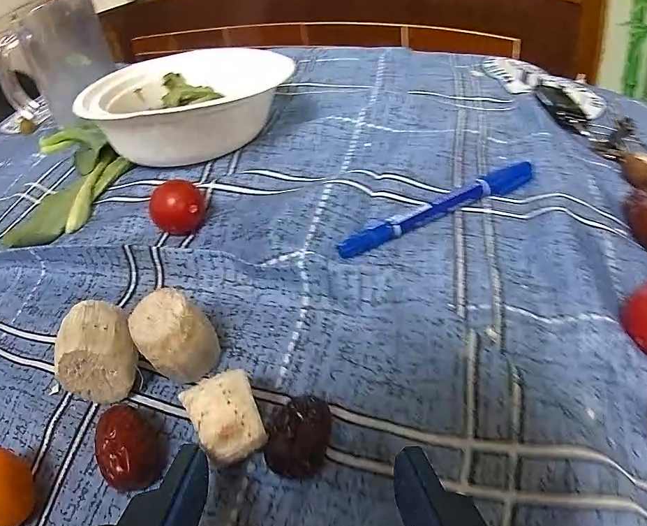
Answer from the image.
In camera coordinates, the surface at (560, 35) has a depth of 58 cm.
From the lens, the surface at (630, 418) is about 12 cm away.
Judging by eye, the surface at (26, 384) is 15 cm from the camera.
The range offset of the surface at (400, 181) beyond the surface at (70, 523) is 13 cm.
In this image, the depth of the surface at (192, 120) is roughly 23 cm.
The distance from the camera to the surface at (236, 485) is 12 cm.
Measured in 3D, the distance from the surface at (560, 35) to the surface at (26, 384) is 83 cm.
